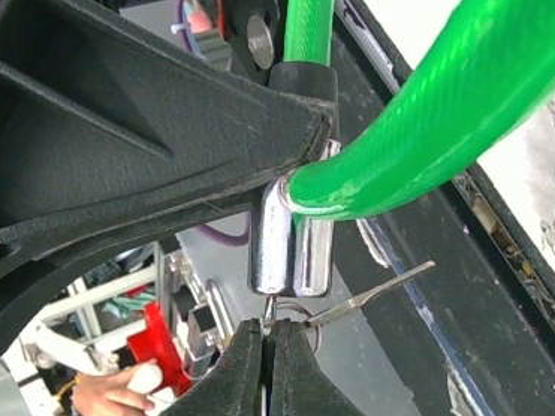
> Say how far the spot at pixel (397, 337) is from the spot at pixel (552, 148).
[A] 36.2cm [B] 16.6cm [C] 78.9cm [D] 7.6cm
[B] 16.6cm
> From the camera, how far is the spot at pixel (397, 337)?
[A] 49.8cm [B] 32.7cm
[B] 32.7cm
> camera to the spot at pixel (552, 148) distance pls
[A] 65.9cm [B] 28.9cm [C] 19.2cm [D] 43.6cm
[C] 19.2cm
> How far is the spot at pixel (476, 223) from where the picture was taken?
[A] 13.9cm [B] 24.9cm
[B] 24.9cm
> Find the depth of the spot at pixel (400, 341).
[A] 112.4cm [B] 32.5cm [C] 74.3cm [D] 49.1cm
[B] 32.5cm
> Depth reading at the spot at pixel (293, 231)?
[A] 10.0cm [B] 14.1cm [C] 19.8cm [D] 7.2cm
[B] 14.1cm
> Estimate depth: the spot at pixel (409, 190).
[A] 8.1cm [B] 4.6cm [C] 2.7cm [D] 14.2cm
[A] 8.1cm
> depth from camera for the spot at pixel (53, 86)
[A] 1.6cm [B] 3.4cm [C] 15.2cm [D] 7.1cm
[C] 15.2cm
